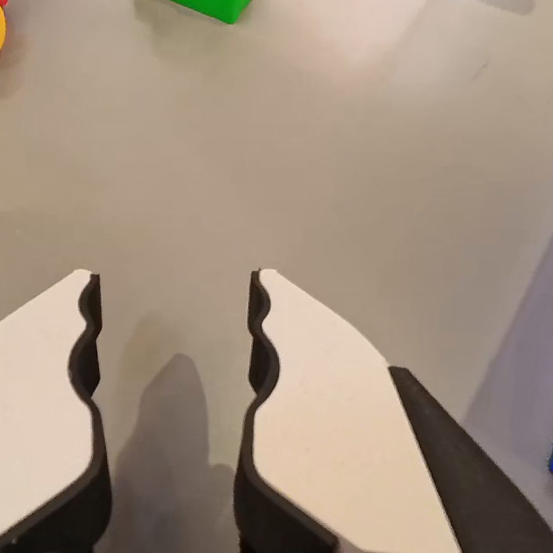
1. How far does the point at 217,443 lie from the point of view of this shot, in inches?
Close to 6.4 inches.
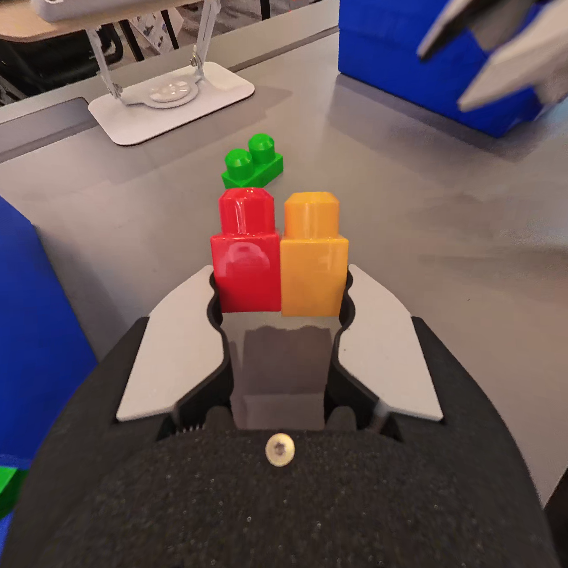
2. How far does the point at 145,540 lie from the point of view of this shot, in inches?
Close to 1.5 inches.
